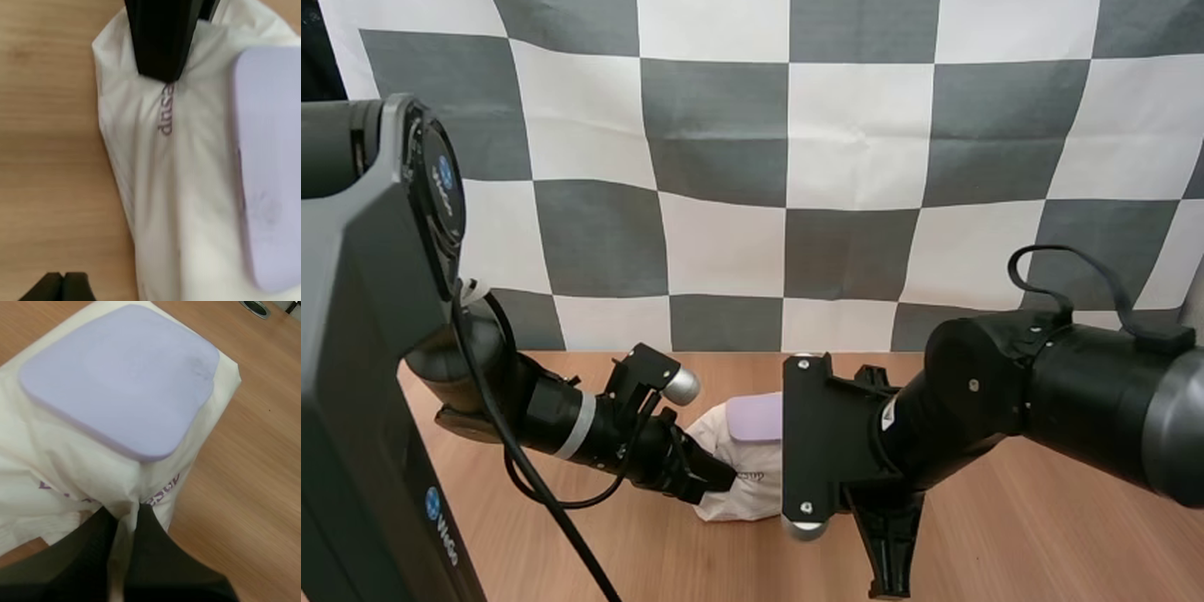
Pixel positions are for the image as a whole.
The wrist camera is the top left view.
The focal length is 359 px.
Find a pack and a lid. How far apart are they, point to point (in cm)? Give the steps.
Pack: at (197, 210), depth ≈ 16.5 cm
Lid: at (290, 165), depth ≈ 17.0 cm
Offset in the image plane ≈ 5.1 cm
Depth offset = 17.0 - 16.5 = 0.5 cm
Straight-line distance = √(offset in the image plane² + depth offset²) = √(5.1² + 0.5²) = 5.1 cm
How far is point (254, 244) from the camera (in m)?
0.164
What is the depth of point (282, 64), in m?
0.170
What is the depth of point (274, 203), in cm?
16.7
